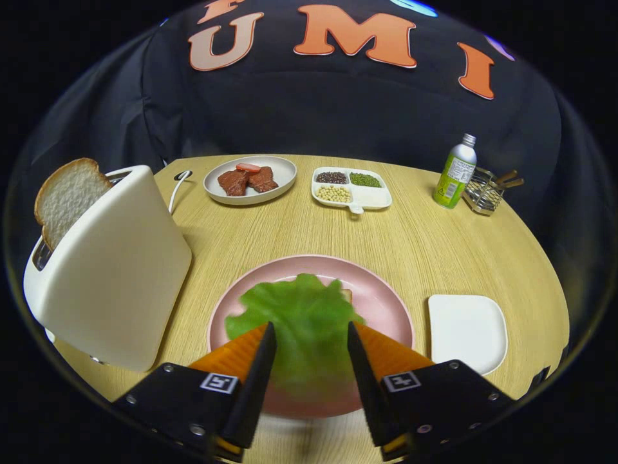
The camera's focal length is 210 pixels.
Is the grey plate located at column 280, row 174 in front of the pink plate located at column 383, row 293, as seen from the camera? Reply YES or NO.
NO

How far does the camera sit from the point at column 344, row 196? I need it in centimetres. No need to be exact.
40cm

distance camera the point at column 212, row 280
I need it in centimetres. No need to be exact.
25cm

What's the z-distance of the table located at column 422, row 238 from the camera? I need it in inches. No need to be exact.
13in

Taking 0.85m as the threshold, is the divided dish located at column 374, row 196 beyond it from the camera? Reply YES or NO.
NO

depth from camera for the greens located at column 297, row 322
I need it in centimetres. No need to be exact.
16cm

